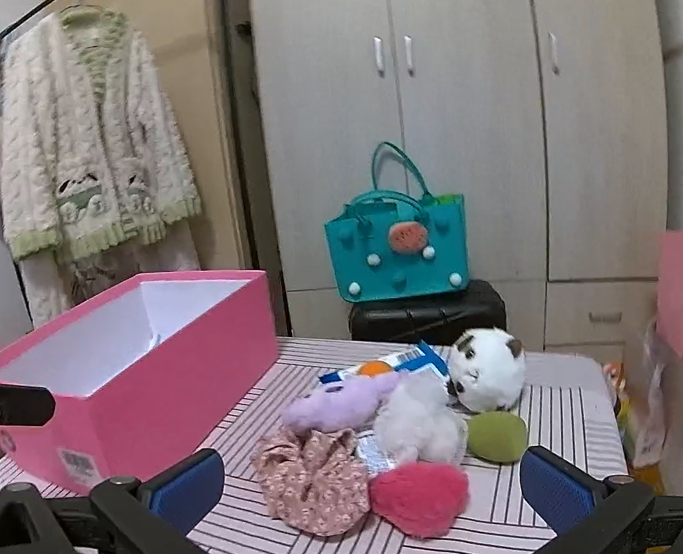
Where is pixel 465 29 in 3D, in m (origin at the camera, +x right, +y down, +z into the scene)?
(0.279, -0.598, 0.999)

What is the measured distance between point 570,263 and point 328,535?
1.05m

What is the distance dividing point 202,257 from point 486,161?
0.86 metres

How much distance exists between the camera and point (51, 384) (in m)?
0.45

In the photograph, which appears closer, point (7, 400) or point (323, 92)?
point (7, 400)

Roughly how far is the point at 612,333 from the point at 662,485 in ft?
1.49

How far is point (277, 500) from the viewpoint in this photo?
0.29 m

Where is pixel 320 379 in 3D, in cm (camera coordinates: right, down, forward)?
(-2.2, 10.1, 46.2)

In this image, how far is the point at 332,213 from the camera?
1188 mm

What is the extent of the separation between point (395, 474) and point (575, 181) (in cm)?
100.1

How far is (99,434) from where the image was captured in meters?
0.29

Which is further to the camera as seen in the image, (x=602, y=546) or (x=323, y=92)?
(x=323, y=92)

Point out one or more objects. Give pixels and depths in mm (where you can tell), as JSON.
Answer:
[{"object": "white fluffy toy", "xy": [418, 424], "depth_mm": 322}, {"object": "open pink box", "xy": [149, 370], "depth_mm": 346}, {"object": "blue packet", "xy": [405, 361]}, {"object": "red puff", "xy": [421, 498], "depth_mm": 273}, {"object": "orange ball", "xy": [373, 368]}, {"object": "green ball", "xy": [498, 437], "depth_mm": 324}]

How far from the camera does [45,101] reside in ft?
2.85

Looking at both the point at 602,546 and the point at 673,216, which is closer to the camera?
the point at 602,546

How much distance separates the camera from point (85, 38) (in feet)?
3.16

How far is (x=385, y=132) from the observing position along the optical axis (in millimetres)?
1108

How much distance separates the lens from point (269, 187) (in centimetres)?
127.1
